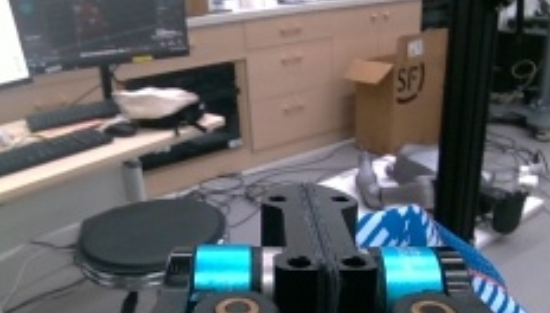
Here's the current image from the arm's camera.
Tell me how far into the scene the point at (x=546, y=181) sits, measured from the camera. 256.0 cm
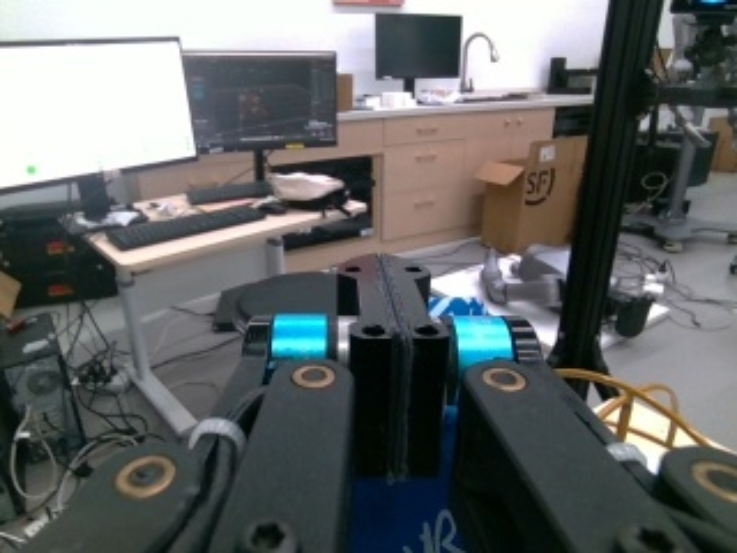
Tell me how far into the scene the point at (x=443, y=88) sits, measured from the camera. 337.3 cm
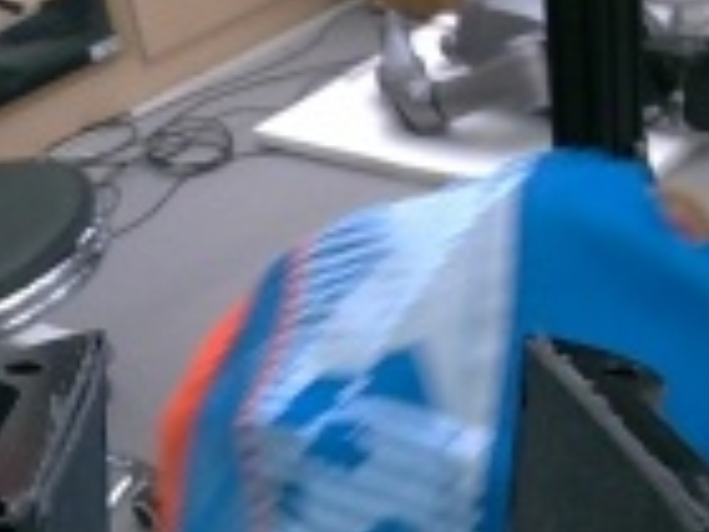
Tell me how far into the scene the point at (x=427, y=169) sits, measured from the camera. 218.7 cm
